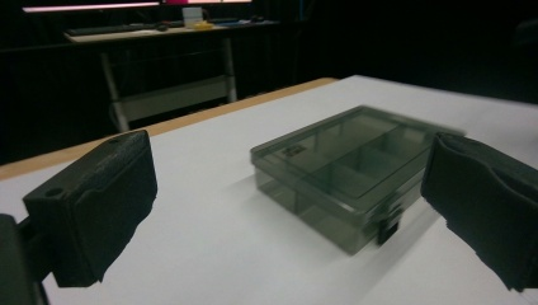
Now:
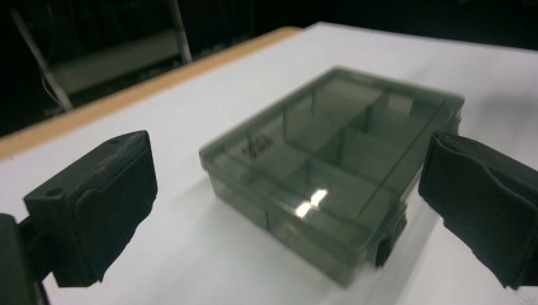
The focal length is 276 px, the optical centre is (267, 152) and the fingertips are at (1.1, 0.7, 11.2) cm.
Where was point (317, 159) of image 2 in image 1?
[338, 162]
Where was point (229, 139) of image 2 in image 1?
[273, 144]
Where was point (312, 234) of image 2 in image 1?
[328, 205]
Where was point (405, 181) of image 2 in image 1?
[403, 179]
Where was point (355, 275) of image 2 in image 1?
[360, 246]
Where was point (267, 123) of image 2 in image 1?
[302, 139]
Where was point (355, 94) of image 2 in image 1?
[376, 125]
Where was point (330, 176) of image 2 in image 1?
[347, 173]
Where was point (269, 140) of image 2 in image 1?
[303, 148]
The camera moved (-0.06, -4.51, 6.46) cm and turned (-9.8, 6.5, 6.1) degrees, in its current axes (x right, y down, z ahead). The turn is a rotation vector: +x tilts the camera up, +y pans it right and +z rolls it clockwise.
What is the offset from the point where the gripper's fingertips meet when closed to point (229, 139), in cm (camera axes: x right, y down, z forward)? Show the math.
Match in image 1: (273, 144)
Lens distortion: small
Without the rotation = (273, 144) rotated by (9.8, -6.5, -6.1) degrees = (238, 97)
Shift in y = 97 − 139 = -42 px
Pixels from centre = 97 − 152 = -55 px
Depth = (focal length × move down − pixels from centre × move ahead) ÷ shift = (276 × (-4.51) − (-55) × 6.46) ÷ (-42) = (-1244.76 − (-355.3)) ÷ (-42) = -889.46 ÷ (-42) = 21.2 cm
Right of the camera = (x − centre x) × depth ÷ focal length = (229 − 267) × 21.2 ÷ 276 = -2.9 cm
Down from the camera = (y − centre y) × depth ÷ focal length = (139 − 152) × 21.2 ÷ 276 = -1.0 cm
Offset = (right, down, depth) − fingertips = (-2.9, -1.0, 21.2) − (1.1, 0.7, 11.2) = (-4.0, -1.7, 10.0) cm
If I closed now, would that point be between the fingertips? no
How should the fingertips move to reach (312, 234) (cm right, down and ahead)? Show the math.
Match in image 1: (328, 205)
Lens distortion: small
Without the rotation = (328, 205) rotated by (9.8, -6.5, -6.1) degrees = (298, 152)
Shift in y = 152 − 234 = -82 px
Pixels from centre = 152 − 152 = 0 px
Depth = (focal length × move down − pixels from centre × move ahead) ÷ shift = (276 × (-4.51) − 0 × 6.46) ÷ (-82) = (-1244.76 − 0) ÷ (-82) = -1244.76 ÷ (-82) = 15.2 cm
Right of the camera = (x − centre x) × depth ÷ focal length = (312 − 267) × 15.2 ÷ 276 = 2.5 cm
Down from the camera = (y − centre y) × depth ÷ focal length = (234 − 152) × 15.2 ÷ 276 = 4.5 cm
Offset = (right, down, depth) − fingertips = (2.5, 4.5, 15.2) − (1.1, 0.7, 11.2) = (1.4, 3.8, 4.0) cm
If I closed now, would that point be between the fingertips? no
